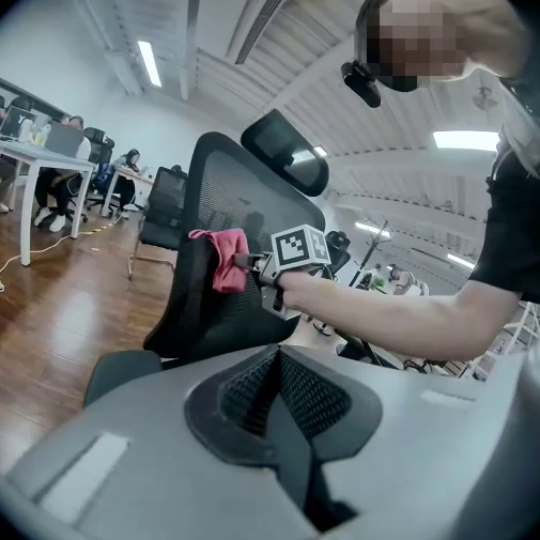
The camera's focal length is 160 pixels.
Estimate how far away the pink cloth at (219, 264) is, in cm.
34.4
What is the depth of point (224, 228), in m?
0.354
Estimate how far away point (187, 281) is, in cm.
30.1
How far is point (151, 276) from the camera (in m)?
1.215
